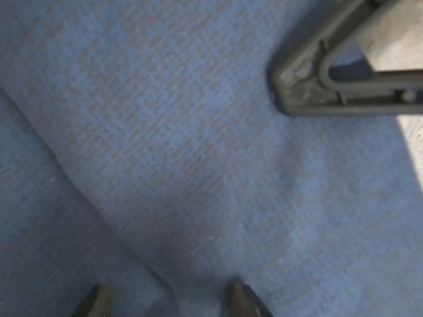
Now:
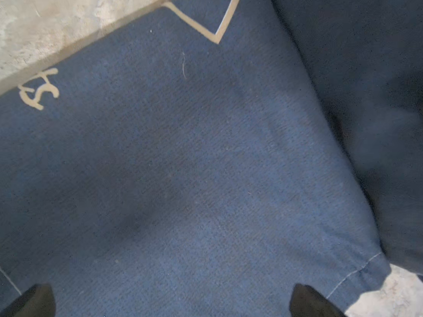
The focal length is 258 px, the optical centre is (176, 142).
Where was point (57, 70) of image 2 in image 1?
out of view
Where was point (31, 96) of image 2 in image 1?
out of view
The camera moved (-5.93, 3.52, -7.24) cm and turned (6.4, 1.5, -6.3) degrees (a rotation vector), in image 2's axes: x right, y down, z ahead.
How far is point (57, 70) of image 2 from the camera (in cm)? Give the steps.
In image 1: out of view, so can't triangulate
Depth by eye ≈ 14.4 cm
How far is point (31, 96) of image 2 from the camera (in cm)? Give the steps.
In image 1: out of view, so can't triangulate
Depth by eye ≈ 14.0 cm
